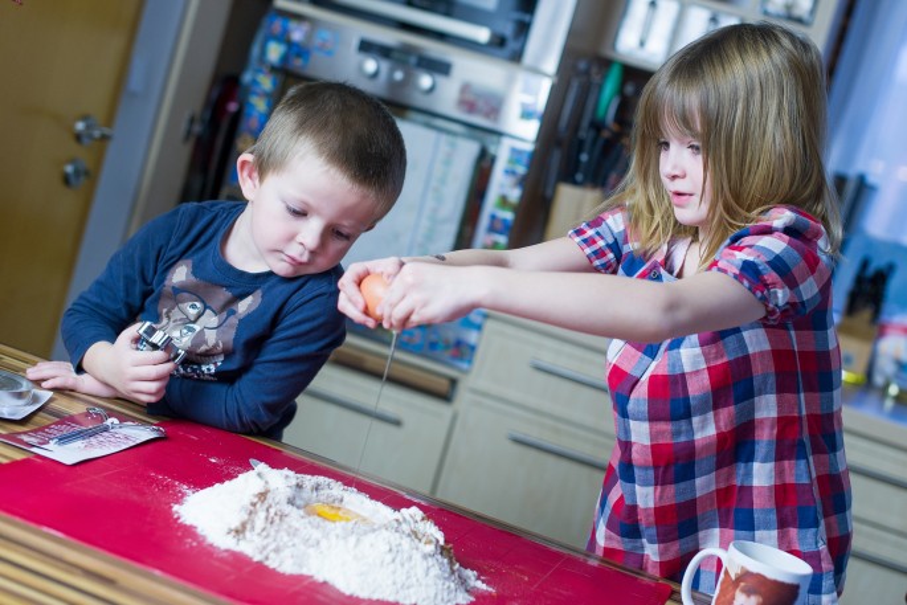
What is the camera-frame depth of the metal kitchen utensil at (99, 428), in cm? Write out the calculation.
Opposite edges: (49, 440), (163, 431)
True size across the view ≈ 11.8 cm
Size in the image = √((163 - 49)² + (440 - 431)²) = 114 px
Focal length ≈ 1050 px
Depth = focal length · true size / size in the image = 1050 · 11.8 / 114 = 108.7 cm
